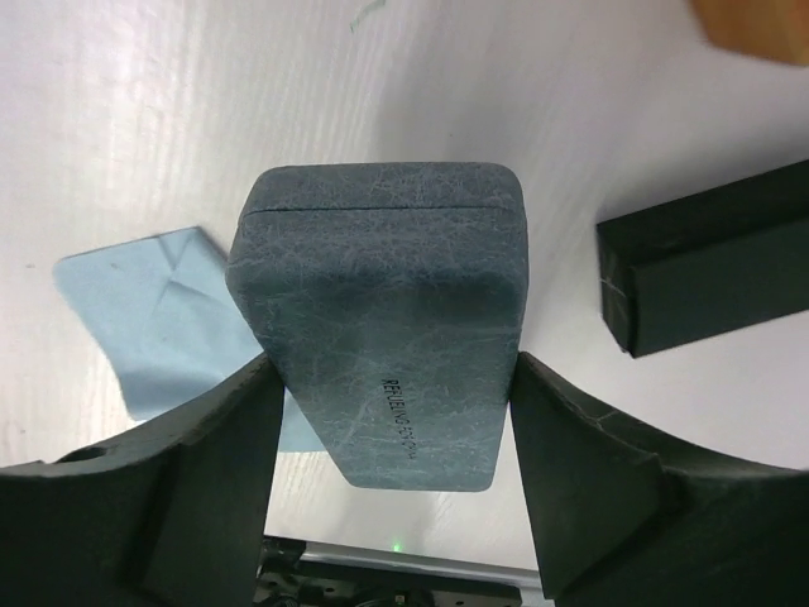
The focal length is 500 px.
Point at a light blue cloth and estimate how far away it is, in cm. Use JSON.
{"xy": [153, 300], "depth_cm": 21.6}
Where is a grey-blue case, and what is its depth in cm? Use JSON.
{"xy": [377, 277], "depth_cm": 10.2}
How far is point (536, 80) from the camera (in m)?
0.176
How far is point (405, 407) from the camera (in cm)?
14.9
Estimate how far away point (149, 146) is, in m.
0.180
